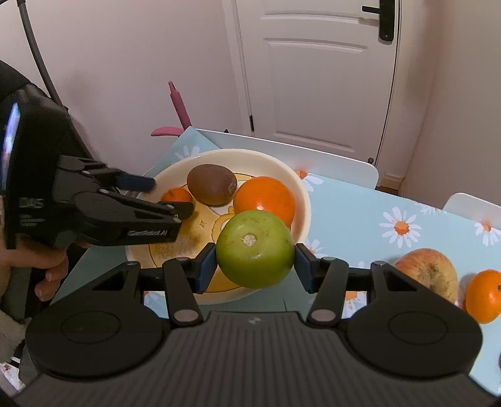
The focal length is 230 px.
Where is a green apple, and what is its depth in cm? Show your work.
Location: (254, 246)
Edge pixels: (216, 249), (294, 249)
Apparent size = 294 − 216 = 78 px
Physical size ≈ 4.4 cm
Depth = focal length × physical size ÷ apparent size = 230 × 4.4 ÷ 78 = 13.0 cm
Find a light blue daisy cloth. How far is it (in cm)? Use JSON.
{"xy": [359, 225], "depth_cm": 24.0}
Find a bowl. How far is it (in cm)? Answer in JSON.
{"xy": [206, 224], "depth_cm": 25.8}
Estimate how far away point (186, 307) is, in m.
0.062
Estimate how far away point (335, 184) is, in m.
0.282
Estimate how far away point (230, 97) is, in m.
1.212
